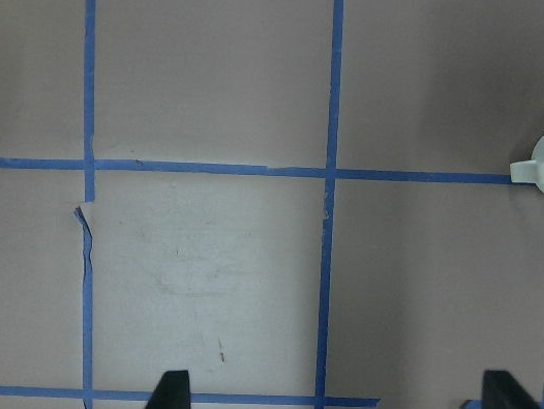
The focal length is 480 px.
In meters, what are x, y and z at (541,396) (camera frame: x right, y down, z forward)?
(0.284, 0.202, 0.490)

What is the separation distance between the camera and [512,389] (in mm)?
126

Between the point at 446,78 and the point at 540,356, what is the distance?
12.02 inches

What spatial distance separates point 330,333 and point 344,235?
0.103m

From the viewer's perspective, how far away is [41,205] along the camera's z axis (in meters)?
0.491

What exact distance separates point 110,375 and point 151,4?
0.374 metres

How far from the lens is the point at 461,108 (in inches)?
18.56

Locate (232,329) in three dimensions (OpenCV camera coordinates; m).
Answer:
(-0.041, 0.129, 0.494)

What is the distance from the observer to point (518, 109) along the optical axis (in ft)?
1.543

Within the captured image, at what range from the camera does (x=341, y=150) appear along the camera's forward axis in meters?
0.478

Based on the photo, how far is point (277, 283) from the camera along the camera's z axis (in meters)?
0.489

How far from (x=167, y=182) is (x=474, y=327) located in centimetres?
34.8

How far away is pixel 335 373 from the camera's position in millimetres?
494

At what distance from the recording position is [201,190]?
1.591 feet

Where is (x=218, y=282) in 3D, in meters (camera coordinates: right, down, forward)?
(-0.054, 0.079, 0.491)

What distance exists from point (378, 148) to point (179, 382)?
380mm

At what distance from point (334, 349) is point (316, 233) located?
0.122 m

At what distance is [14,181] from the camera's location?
0.490 meters
